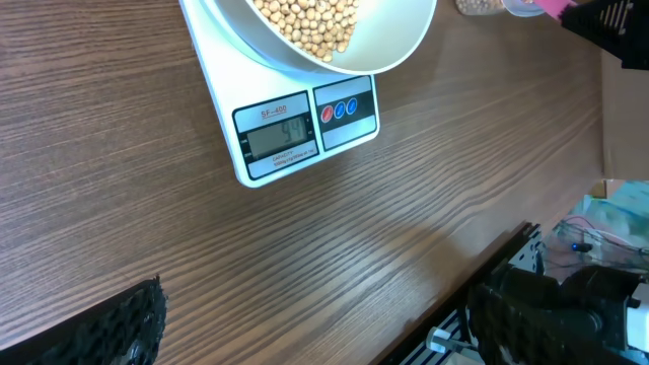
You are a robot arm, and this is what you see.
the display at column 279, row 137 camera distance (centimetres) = 26.0
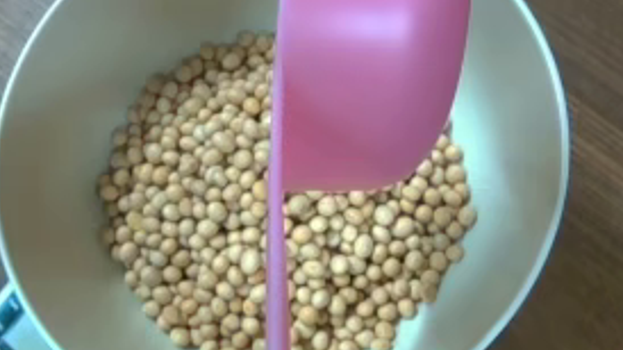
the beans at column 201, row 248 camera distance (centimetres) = 24.8
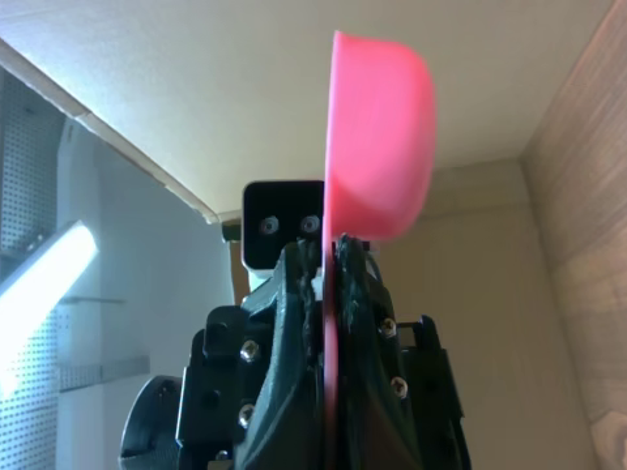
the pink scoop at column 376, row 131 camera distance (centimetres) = 11.7
